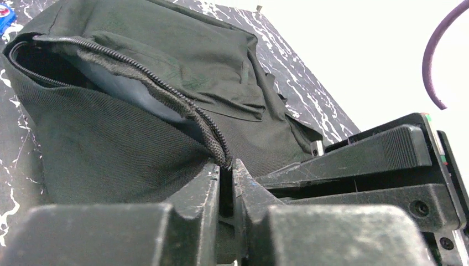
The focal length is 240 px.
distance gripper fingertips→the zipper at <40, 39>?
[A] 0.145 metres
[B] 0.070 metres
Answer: [A] 0.145 metres
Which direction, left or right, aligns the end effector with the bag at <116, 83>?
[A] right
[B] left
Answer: [B] left
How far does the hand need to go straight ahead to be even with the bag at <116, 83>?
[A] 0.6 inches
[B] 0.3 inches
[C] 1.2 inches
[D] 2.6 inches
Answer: [C] 1.2 inches
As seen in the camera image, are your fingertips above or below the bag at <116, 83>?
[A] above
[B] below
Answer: [B] below
